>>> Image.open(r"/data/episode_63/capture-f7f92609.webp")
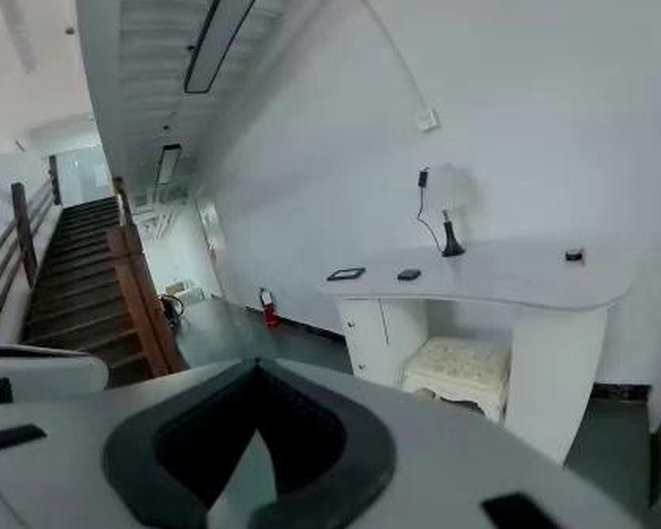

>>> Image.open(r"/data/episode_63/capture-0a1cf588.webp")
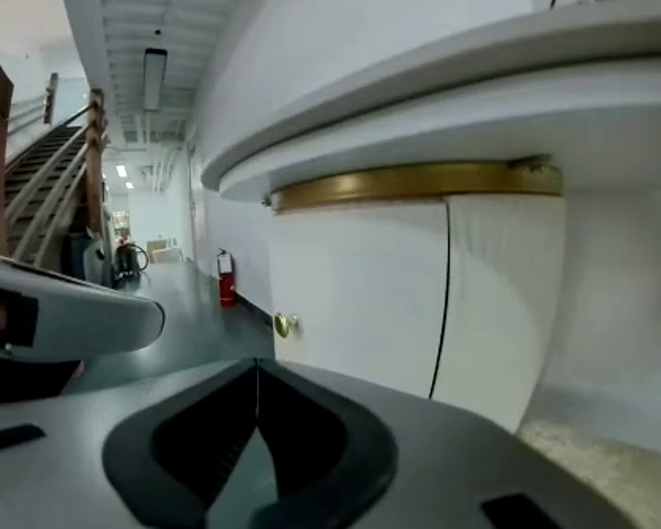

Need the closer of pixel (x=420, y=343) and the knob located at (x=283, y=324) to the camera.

Pixel (x=420, y=343).

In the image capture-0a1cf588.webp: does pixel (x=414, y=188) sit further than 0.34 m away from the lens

No.

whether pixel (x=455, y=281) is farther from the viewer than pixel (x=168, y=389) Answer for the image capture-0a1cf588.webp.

Yes.

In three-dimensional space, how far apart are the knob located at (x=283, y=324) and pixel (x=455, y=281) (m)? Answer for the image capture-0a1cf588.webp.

Approx. 0.16 m.

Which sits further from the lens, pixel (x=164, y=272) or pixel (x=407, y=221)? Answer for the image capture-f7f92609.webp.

Pixel (x=164, y=272).

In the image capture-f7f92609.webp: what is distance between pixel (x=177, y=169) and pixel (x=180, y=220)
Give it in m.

Approx. 1.44 m.

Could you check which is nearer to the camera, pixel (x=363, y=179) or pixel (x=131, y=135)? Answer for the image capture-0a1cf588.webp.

Pixel (x=363, y=179).

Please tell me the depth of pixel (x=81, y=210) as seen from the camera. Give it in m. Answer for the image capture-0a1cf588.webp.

Approx. 1.60 m.

